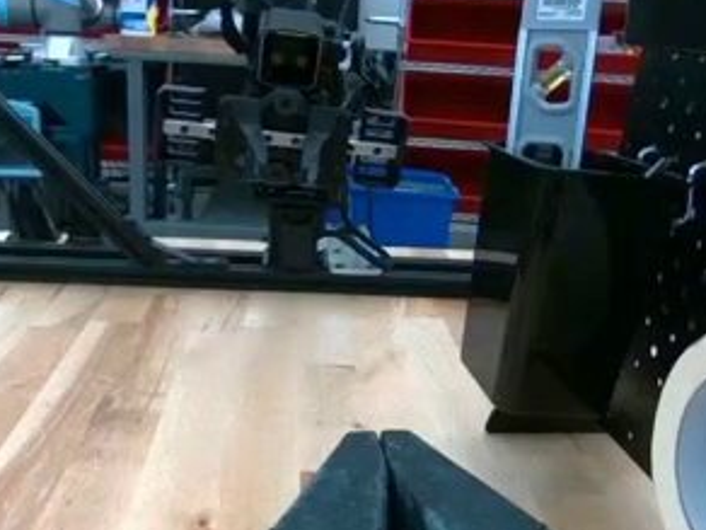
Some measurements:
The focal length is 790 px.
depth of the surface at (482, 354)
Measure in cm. Maybe 48.7 centimeters.
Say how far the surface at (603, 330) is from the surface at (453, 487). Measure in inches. It's about 15.5 inches.
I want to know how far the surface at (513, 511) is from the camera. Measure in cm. Approximately 8.0 centimeters.
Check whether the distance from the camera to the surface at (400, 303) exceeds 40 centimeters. yep
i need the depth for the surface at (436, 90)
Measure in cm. Depth: 349.0 centimeters.
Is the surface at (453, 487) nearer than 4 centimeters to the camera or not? nope
